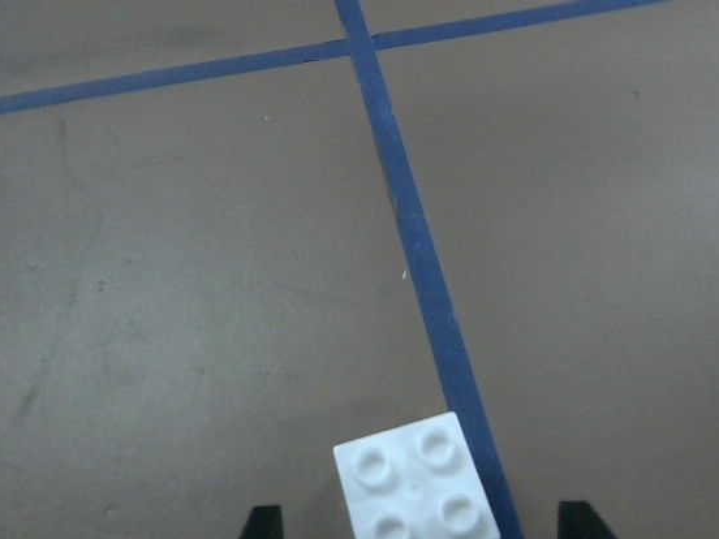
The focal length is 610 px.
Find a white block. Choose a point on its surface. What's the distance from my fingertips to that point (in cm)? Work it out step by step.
Where the fingertips would meet: pixel (418, 530), depth ~ 16.0 cm
White block: pixel (418, 508), depth ~ 14.0 cm
Forward = object depth - fingertip depth = 14.0 - 16.0 = -2.0 cm
Right of the fingertips ~ -0.1 cm
Down from the fingertips ~ -1.3 cm
Distance = sqrt(forward**2 + right**2 + down**2) = sqrt((-2.0)**2 + (-0.1)**2 + (-1.3)**2) = 2.4 cm
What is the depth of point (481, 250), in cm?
19.8
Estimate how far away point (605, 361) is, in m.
0.178
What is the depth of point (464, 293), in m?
0.191
